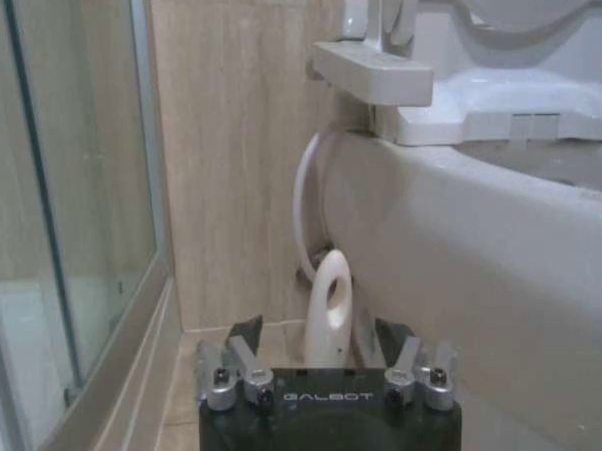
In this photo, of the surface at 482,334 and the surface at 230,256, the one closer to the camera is the surface at 482,334.
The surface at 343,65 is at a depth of 357 mm.
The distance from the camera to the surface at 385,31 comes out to 464 mm.
